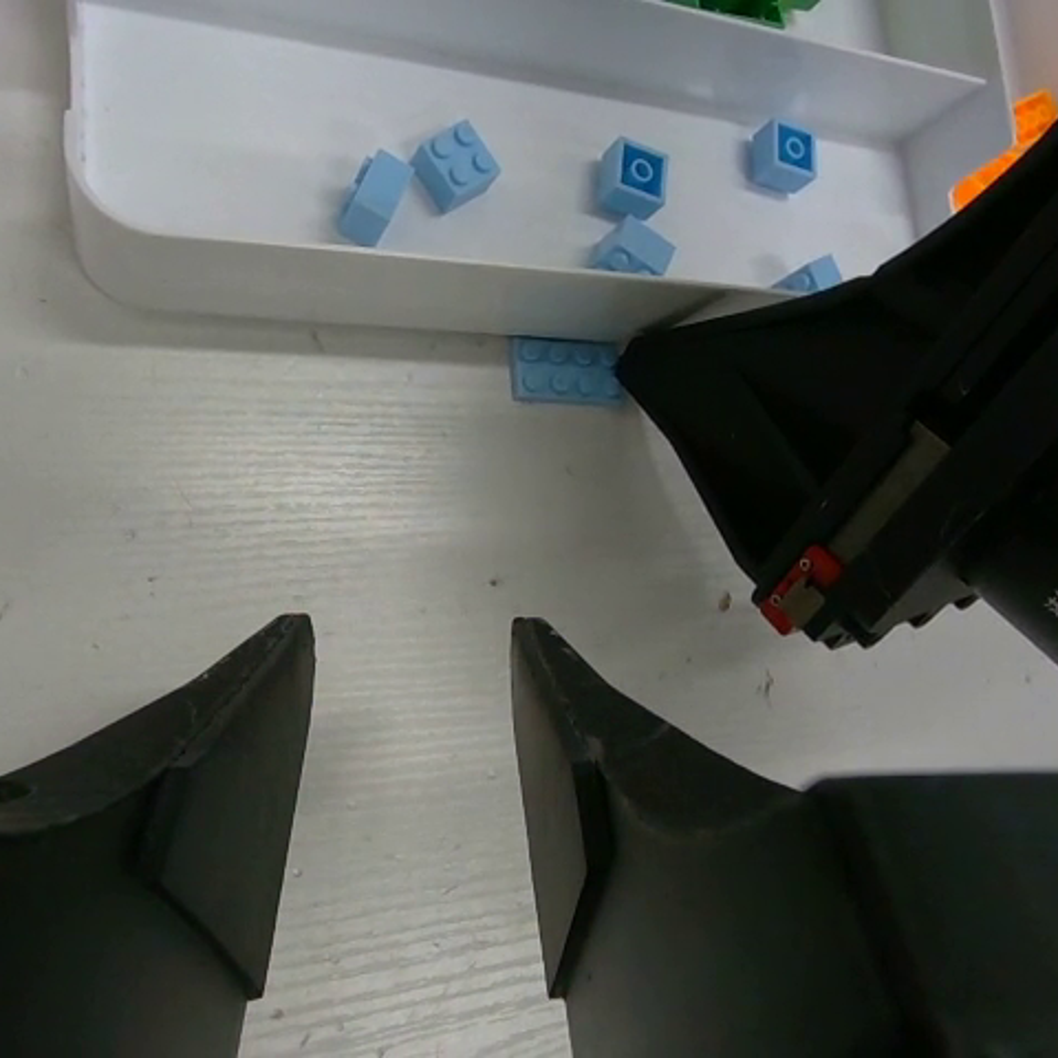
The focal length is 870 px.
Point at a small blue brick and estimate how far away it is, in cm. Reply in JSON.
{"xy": [455, 164], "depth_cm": 21.3}
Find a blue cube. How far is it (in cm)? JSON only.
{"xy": [783, 148], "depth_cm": 25.4}
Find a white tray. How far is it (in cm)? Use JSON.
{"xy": [223, 120], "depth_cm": 20.3}
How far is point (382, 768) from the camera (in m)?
0.197
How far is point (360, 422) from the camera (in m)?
0.207
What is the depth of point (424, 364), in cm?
21.6
